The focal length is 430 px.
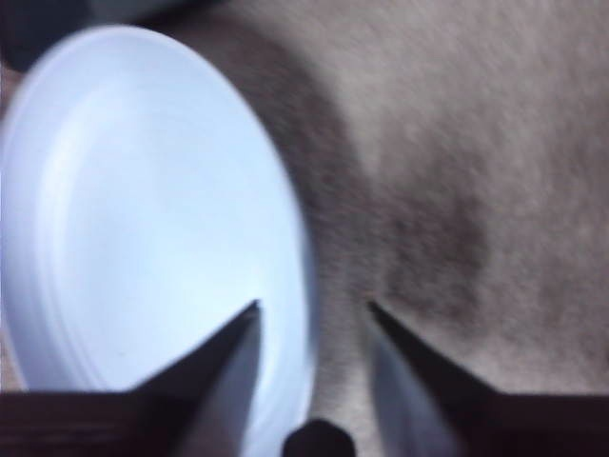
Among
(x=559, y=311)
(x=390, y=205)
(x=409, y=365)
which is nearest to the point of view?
(x=409, y=365)

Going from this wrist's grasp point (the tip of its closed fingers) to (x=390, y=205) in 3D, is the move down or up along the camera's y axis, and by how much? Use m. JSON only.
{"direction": "up", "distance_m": 0.037}

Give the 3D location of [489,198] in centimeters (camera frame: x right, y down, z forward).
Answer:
(4.9, -0.8, 12.0)

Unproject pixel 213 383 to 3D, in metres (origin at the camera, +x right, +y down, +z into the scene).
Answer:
(-0.019, 0.030, 0.083)

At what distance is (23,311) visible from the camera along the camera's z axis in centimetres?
21.2

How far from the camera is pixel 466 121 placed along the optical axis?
121mm

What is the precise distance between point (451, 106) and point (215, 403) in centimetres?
9.9

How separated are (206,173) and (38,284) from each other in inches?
4.62

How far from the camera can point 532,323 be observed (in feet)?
0.386

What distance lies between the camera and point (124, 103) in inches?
7.26

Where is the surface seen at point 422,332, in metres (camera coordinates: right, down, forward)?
(0.034, 0.033, 0.134)

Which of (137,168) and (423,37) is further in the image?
(137,168)

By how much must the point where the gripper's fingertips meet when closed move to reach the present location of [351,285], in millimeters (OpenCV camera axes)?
(12, -10, 23)

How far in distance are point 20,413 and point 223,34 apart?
0.484ft

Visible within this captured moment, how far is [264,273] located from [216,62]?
8.5 centimetres

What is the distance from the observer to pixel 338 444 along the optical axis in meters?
0.108

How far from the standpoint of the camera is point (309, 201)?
15.2cm

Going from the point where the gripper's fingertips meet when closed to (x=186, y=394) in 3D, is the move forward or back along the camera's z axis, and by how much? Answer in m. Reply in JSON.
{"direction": "back", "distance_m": 0.047}

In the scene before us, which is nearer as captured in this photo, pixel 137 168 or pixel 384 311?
pixel 384 311

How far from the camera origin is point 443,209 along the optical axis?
0.127 m

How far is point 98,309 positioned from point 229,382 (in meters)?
0.140

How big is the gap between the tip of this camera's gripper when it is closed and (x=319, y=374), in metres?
0.041

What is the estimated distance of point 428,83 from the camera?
126 mm

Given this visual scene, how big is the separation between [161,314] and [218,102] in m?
0.091

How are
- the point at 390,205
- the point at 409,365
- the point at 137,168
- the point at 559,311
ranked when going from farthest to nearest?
the point at 137,168
the point at 390,205
the point at 559,311
the point at 409,365

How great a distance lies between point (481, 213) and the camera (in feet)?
0.399
